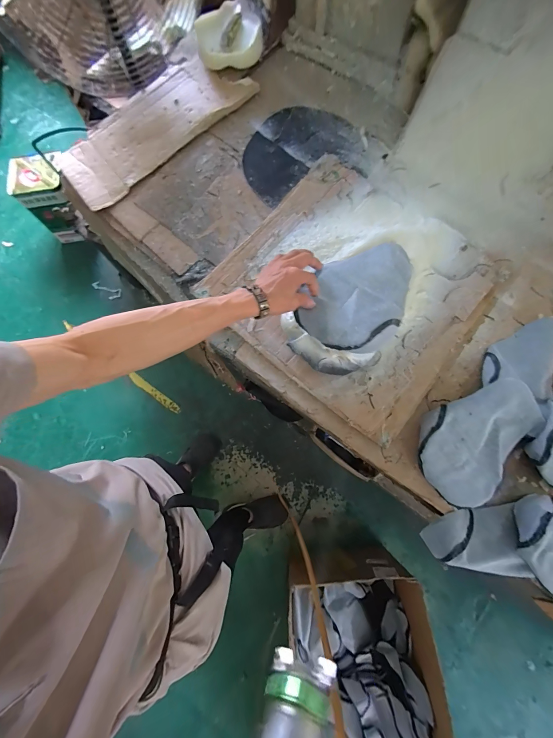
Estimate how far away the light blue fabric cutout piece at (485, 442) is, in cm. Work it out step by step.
Edges: (522, 381), (441, 496)
Actual span ≈ 29.2 cm
Apparent span = sqrt((522 - 441)^2 + (496 - 381)^2) = 141 px
Focal length ≈ 300 px
Distance = focal length * actual span / apparent span = 300 * 29.2 / 141 = 62.1 cm
